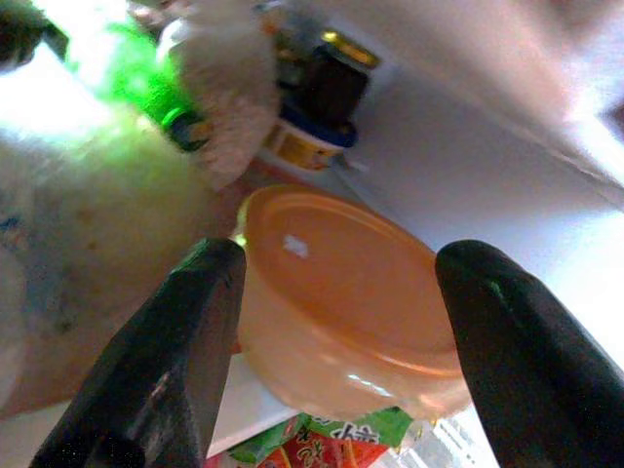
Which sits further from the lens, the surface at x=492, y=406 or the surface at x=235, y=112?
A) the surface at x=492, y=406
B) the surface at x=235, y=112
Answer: B) the surface at x=235, y=112
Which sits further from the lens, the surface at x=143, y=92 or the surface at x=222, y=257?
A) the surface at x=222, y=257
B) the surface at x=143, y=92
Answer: B) the surface at x=143, y=92
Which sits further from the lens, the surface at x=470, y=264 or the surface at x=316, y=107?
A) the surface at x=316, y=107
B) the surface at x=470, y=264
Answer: A) the surface at x=316, y=107
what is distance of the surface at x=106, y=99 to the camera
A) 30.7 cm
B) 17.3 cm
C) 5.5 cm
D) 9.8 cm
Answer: A) 30.7 cm
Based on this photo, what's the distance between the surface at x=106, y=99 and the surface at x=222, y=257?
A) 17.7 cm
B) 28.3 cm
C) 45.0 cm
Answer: B) 28.3 cm
